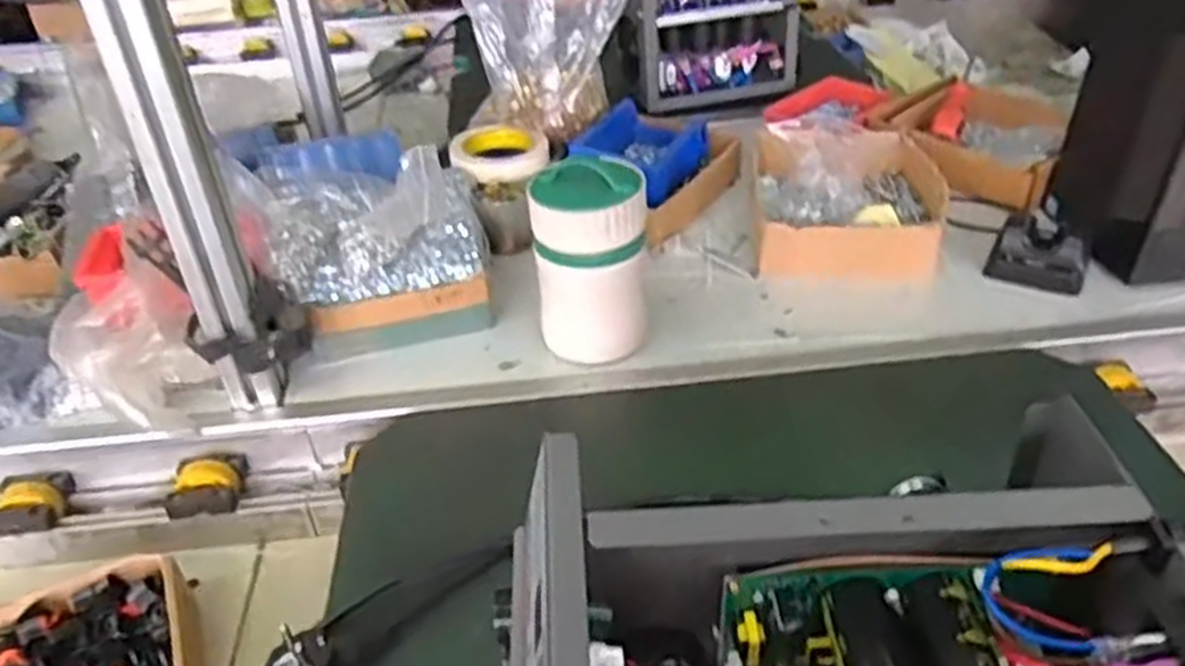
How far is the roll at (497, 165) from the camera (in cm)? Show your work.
Edge pixels: (448, 156), (549, 149)
Actual size ≈ 11.2 cm
Apparent size = √((549 - 448)² + (156 - 149)²) = 101 px
Focal length ≈ 890 px
Distance = focal length · actual size / apparent size = 890 · 11.2 / 101 = 98.7 cm
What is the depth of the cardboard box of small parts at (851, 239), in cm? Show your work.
Edge pixels: (755, 198), (949, 198)
Actual size ≈ 20.6 cm
Apparent size = 949 - 755 = 194 px
Distance = focal length · actual size / apparent size = 890 · 20.6 / 194 = 94.5 cm
